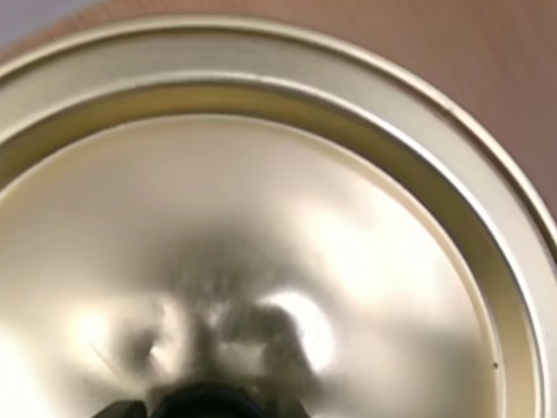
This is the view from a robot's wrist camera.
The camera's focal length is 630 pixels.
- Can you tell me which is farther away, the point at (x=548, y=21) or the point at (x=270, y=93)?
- the point at (x=548, y=21)
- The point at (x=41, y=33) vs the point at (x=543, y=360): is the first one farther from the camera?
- yes
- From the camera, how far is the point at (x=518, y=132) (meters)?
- 0.27m
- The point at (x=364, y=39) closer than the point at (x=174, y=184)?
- no
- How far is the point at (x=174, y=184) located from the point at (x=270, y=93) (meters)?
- 0.03m
